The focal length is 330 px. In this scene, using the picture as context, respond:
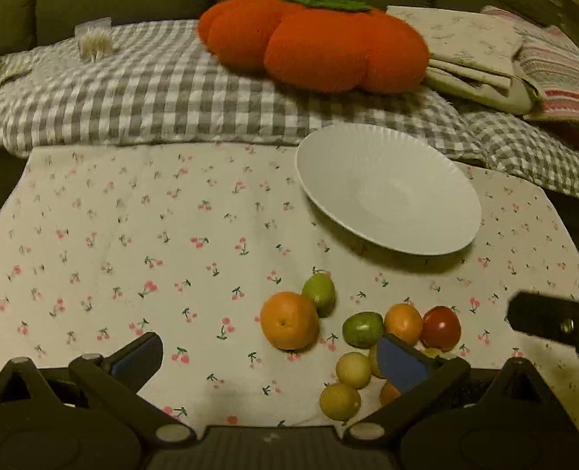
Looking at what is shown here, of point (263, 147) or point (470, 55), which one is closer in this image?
point (263, 147)

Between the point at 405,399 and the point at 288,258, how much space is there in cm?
22.8

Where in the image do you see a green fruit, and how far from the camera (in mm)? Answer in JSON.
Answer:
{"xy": [318, 288], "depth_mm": 256}

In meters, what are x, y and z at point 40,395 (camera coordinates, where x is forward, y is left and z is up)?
(0.056, 0.061, -0.039)

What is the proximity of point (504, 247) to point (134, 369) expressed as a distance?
41.0cm

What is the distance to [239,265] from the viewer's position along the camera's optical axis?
285mm

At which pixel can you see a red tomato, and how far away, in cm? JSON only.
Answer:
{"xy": [441, 328], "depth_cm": 23.9}

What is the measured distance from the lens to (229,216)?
1.050 ft

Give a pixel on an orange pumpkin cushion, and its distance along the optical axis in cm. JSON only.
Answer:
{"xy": [314, 43], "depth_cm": 35.0}

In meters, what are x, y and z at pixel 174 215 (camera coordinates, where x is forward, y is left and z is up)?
(0.318, 0.115, 0.020)

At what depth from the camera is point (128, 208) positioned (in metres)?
0.318

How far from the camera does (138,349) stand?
11.0cm

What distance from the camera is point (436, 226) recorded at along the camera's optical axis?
325 millimetres

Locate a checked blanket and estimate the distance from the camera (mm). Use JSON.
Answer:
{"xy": [150, 90], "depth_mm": 382}

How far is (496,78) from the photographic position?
491 millimetres

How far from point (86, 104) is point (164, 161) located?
0.152m

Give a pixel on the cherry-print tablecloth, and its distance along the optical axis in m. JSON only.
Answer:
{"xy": [150, 235], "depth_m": 0.297}

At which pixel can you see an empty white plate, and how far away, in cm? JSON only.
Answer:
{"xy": [388, 187], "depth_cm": 38.1}

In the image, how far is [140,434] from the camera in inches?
2.13

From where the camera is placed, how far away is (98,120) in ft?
1.199

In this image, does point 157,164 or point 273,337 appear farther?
point 157,164

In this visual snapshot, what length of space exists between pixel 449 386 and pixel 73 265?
0.310 metres

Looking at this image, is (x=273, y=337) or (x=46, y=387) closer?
(x=46, y=387)
